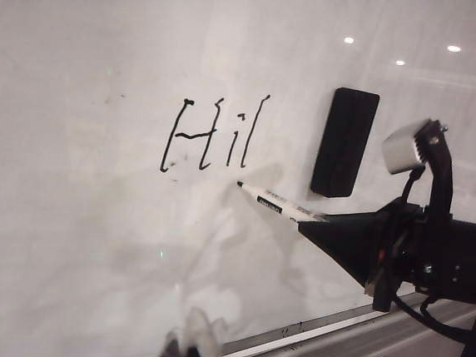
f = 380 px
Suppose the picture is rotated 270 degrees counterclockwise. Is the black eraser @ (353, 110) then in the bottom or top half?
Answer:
bottom
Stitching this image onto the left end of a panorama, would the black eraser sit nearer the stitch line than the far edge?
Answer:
yes
